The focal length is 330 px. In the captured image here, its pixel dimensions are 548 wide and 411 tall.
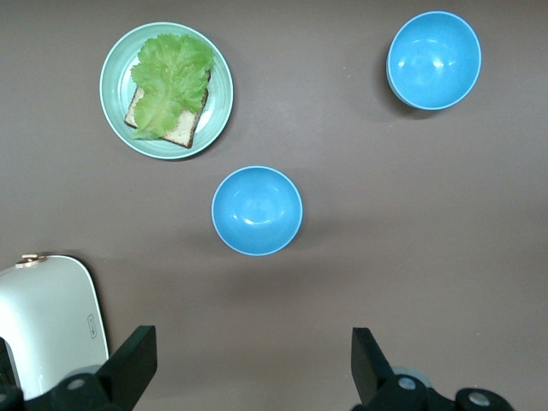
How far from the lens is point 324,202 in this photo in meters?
0.544

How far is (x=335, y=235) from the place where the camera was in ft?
1.809

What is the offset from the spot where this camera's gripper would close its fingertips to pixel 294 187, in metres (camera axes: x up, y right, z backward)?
(0.095, 0.037, -0.326)

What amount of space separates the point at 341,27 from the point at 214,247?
0.400m

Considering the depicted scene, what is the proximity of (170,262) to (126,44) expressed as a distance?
0.343 m

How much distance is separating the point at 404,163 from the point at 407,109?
0.085 meters

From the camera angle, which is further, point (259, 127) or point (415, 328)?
point (415, 328)

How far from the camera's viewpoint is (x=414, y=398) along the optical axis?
9.7cm

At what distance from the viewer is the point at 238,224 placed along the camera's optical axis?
1.744 feet

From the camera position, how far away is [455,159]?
0.537 metres

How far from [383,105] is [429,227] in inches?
8.43

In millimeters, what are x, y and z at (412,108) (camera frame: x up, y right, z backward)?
(161, 216, -525)

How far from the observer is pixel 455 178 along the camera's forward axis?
0.541m

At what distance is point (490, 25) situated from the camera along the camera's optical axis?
0.510 metres

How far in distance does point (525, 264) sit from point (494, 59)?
34.3cm

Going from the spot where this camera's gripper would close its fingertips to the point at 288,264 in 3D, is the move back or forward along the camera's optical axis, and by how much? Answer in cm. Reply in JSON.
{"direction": "forward", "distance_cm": 39.3}

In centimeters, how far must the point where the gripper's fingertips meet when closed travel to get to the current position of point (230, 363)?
47.1

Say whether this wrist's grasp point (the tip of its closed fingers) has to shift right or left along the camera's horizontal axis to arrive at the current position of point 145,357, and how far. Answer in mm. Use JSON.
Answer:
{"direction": "left", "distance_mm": 44}

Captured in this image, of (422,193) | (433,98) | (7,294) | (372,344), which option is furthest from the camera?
(422,193)

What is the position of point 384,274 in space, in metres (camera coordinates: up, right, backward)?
(-0.111, 0.182, -0.561)

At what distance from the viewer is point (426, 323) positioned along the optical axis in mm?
574

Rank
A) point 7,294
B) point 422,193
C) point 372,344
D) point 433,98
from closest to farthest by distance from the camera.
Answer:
point 372,344 → point 7,294 → point 433,98 → point 422,193

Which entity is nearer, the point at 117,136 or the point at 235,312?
the point at 117,136

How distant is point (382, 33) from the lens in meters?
0.510

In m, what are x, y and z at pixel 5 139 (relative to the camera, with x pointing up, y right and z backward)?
(0.110, -0.431, -0.524)

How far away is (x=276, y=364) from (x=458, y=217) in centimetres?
40.0
